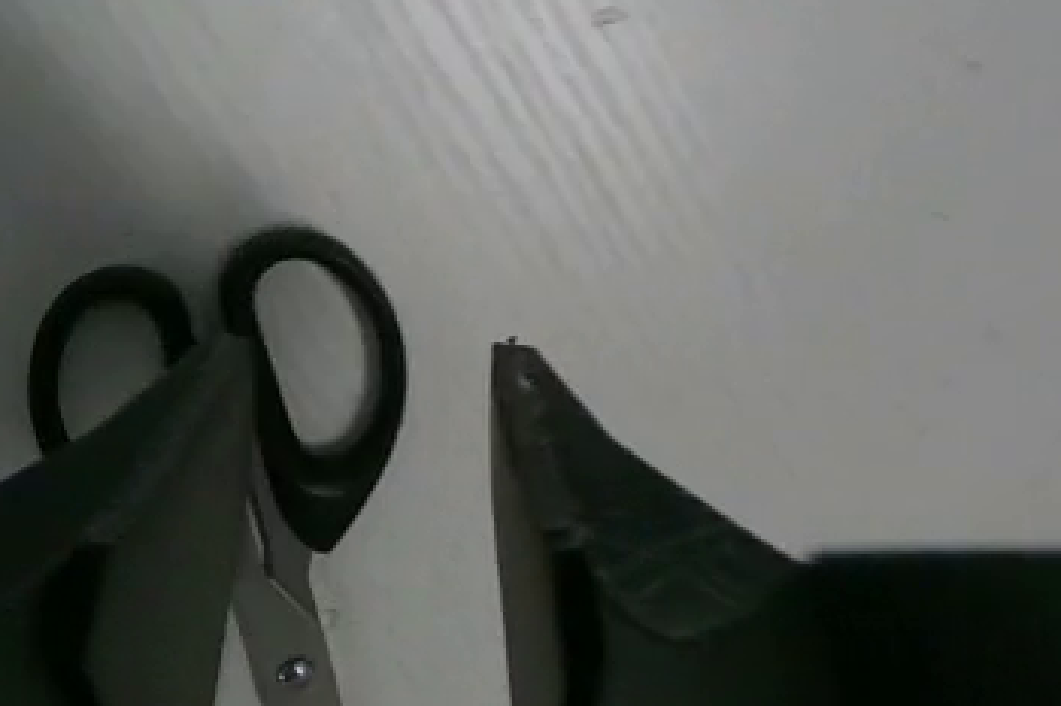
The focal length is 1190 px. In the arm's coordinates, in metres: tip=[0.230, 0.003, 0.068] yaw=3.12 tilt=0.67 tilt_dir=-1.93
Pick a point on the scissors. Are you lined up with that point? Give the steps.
Scissors: pixel (280, 498)
Going straight down, the gripper lands at: (300, 255)
Gap right in the image ≈ -0.004 m
Gap up in the image ≈ -0.045 m
Image right, in the arm's axes = (cos(yaw), sin(yaw)) = (cos(3.12), sin(3.12)) = (-1.000, 0.022)
Image up, in the arm's axes = (-sin(yaw), cos(yaw)) = (-0.022, -1.000)
Move = gap right × image right + gap up × image up = -0.004 × (-1.000, 0.022) + (-0.045) × (-0.022, -1.000) = (0.005, 0.045) m
Target = tip + move = (0.230, 0.003) + (0.005, 0.045) = (0.235, 0.048) m
Length of the move = √(0.005² + 0.045²) = 0.045 m
Lined up (within 0.02 m)? 0.045 ≥ 0.02, so no
